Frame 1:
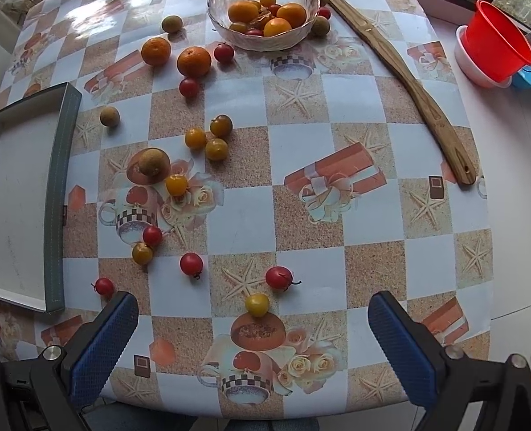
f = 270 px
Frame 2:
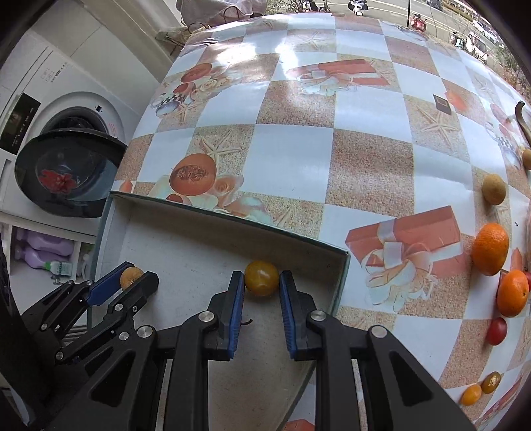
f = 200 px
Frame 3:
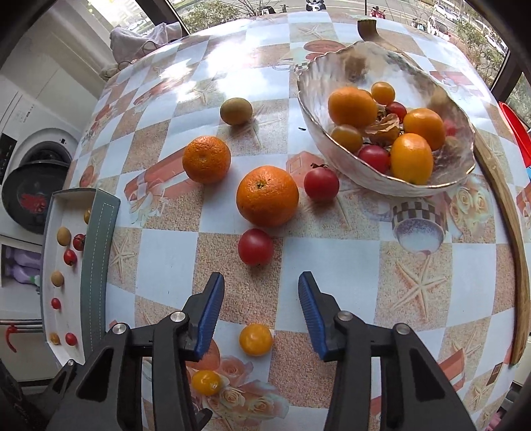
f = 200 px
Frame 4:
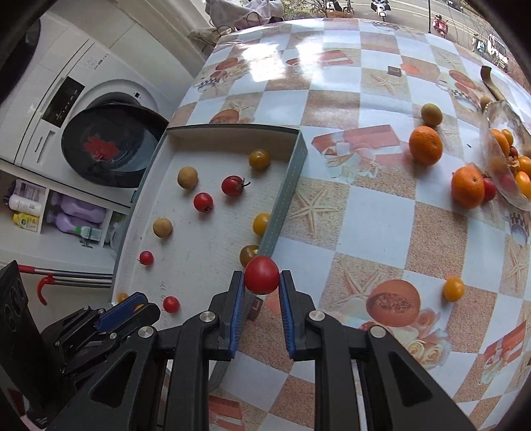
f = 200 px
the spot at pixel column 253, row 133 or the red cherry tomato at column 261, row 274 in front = the red cherry tomato at column 261, row 274
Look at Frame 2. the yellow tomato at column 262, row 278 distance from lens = 116 mm
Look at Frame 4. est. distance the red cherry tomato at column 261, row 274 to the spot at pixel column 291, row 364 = 117 mm
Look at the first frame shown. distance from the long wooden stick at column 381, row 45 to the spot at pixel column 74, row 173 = 410 mm
